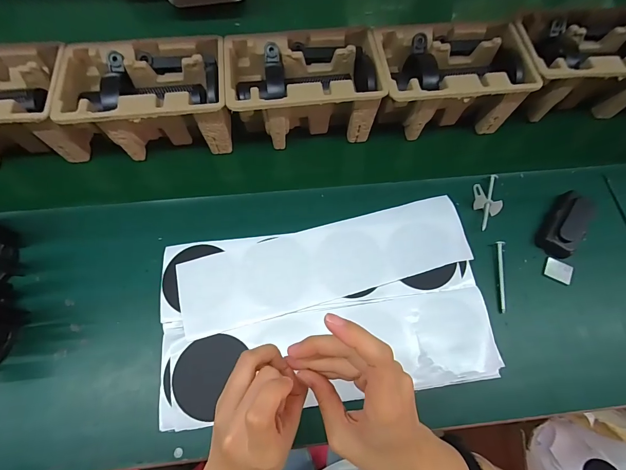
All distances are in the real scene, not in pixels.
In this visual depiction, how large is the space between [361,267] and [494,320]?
19.9cm

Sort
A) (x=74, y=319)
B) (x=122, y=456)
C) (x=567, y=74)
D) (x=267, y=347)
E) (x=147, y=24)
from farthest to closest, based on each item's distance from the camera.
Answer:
(x=147, y=24) → (x=567, y=74) → (x=74, y=319) → (x=122, y=456) → (x=267, y=347)

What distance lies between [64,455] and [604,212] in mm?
795

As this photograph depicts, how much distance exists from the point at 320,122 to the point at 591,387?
52.8 cm

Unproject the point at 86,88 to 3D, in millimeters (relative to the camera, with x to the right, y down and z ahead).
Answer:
(-345, -221, 517)

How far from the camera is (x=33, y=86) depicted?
1.628ft

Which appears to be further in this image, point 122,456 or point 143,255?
point 143,255

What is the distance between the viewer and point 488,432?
2.326ft

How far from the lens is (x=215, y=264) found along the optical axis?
0.440 meters

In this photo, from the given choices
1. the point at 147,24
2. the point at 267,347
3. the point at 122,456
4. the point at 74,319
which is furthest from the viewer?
the point at 147,24

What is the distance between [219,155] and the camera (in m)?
0.558

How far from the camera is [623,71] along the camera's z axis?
50.2cm

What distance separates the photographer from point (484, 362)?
0.393m

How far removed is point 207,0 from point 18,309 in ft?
2.163

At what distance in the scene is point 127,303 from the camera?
43.7cm

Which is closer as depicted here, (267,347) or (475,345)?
(267,347)

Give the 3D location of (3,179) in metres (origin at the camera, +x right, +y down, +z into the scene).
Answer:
(-0.521, -0.091, 0.564)

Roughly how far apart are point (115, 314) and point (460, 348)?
17.52 inches

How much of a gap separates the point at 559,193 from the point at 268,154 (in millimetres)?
476

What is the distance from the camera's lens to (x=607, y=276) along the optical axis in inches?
18.33

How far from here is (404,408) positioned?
0.690 ft

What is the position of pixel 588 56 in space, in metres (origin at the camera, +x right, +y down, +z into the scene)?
(0.423, -0.272, 0.519)

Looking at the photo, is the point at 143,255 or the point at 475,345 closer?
the point at 475,345
